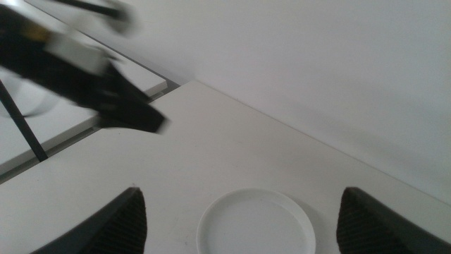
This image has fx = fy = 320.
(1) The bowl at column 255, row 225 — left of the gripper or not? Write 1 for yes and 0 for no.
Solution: 0
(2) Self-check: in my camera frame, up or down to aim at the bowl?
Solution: Down
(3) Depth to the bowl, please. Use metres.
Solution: Around 0.540 m
